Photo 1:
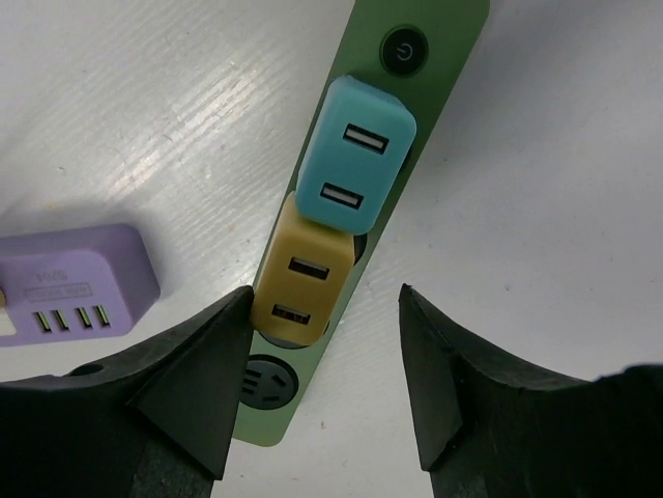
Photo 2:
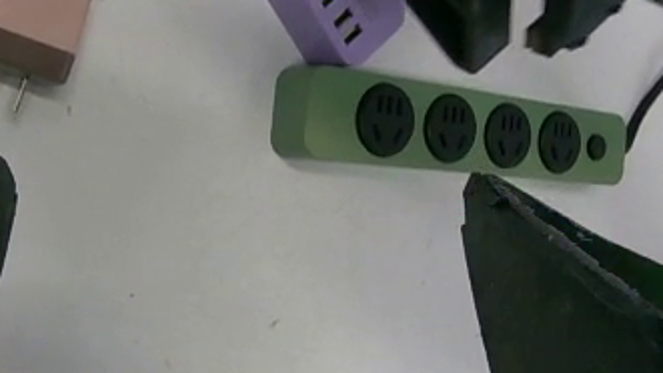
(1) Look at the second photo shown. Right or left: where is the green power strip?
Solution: Right
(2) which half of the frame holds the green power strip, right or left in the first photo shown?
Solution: Right
